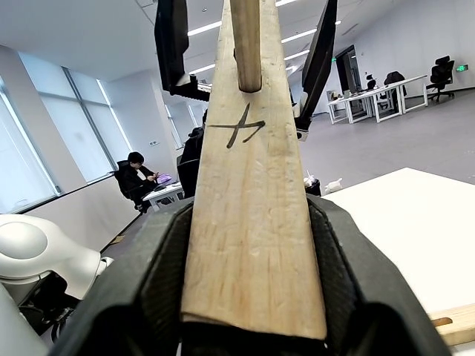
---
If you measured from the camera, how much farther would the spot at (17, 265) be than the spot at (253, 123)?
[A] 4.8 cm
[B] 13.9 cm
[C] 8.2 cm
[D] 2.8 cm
B

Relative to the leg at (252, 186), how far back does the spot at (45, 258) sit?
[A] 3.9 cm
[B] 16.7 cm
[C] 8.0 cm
B

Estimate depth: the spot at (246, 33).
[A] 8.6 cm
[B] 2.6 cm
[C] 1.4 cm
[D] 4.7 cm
A

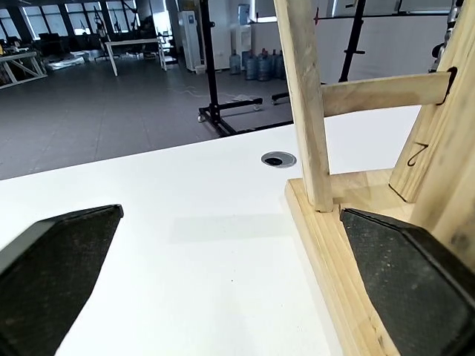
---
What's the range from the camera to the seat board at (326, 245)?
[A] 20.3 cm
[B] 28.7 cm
A

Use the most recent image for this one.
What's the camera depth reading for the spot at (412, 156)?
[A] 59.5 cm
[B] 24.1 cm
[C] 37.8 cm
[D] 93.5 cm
B

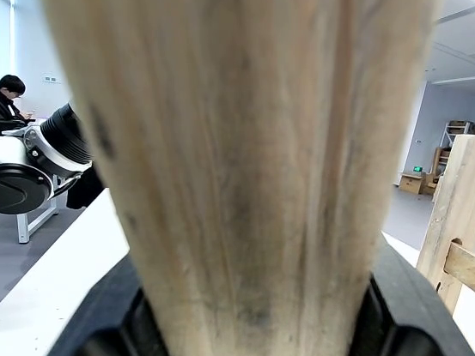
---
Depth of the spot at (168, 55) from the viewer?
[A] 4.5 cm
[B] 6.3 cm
A

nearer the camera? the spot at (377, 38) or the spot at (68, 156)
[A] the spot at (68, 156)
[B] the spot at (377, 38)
B

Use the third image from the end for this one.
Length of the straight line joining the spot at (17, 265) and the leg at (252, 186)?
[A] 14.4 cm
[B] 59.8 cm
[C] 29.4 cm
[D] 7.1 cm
C

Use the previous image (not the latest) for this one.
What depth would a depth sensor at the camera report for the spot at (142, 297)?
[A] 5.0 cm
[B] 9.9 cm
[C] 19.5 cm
C

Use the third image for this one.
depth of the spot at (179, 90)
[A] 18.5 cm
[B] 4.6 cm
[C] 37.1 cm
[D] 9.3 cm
B

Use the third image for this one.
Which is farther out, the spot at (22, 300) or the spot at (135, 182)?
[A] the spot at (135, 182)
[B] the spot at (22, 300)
B

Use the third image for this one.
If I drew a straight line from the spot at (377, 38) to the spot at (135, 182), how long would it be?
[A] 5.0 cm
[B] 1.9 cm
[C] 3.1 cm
A

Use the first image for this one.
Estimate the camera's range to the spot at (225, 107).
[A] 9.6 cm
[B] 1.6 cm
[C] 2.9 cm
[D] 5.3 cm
A

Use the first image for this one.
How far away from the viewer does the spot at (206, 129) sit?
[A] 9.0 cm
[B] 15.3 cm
A

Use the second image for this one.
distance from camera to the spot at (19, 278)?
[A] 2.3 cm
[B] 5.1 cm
B

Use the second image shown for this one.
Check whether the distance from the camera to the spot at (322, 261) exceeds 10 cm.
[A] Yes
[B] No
A

